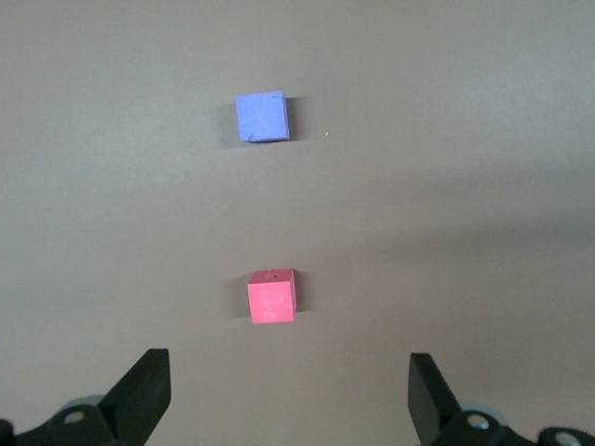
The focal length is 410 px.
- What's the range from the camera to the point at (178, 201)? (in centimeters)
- 61 cm.
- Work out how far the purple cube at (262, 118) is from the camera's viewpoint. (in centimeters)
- 52 cm.
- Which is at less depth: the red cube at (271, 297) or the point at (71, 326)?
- The red cube at (271, 297).
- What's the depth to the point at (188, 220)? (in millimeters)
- 613 mm.
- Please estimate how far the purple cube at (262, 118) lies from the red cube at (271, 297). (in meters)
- 0.24 m.
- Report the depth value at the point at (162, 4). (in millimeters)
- 561 mm.
